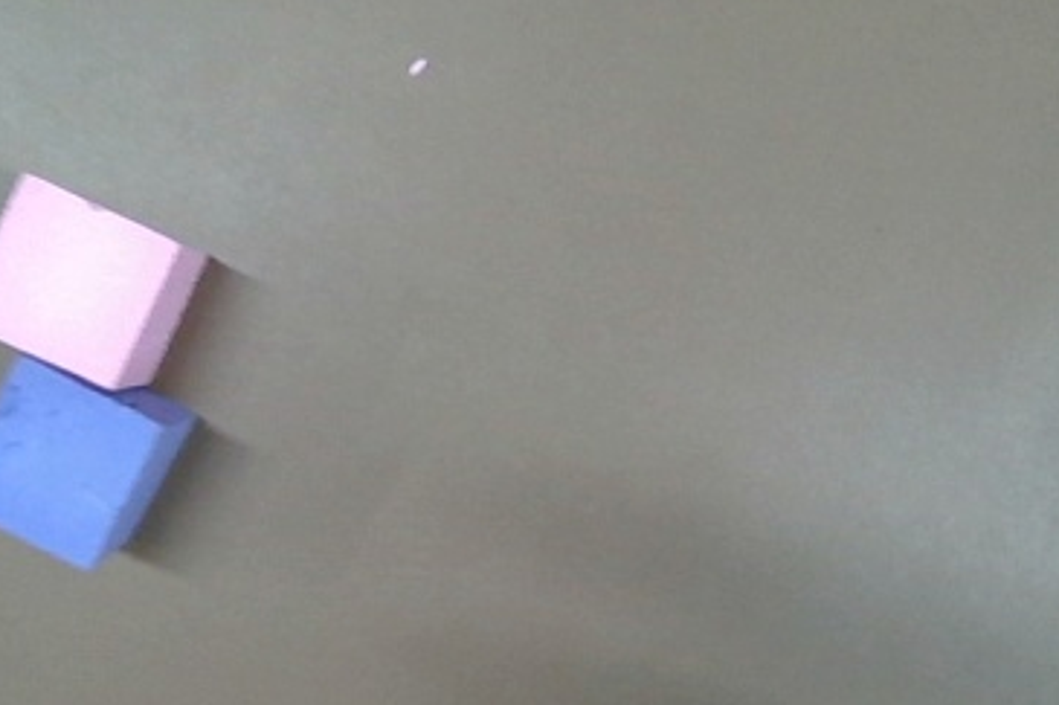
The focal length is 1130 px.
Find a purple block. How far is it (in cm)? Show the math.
Position in the image: (68, 459)
Edges: (28, 539), (102, 392)
Span in the image = sqrt((102 - 28)^2 + (539 - 392)^2) = 165 px
Physical span: about 6.1 cm
Depth = focal length * physical span / span in the image = 1130 * 6.1 / 165 = 41.8 cm
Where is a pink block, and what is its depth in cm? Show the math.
Position in the image: (73, 285)
Edges: (47, 361), (115, 213)
Span in the image = sqrt((115 - 47)^2 + (361 - 213)^2) = 163 px
Physical span: about 5.9 cm
Depth = focal length * physical span / span in the image = 1130 * 5.9 / 163 = 40.9 cm
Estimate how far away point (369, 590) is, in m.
0.482
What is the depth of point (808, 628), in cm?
49.8
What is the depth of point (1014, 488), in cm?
50.3
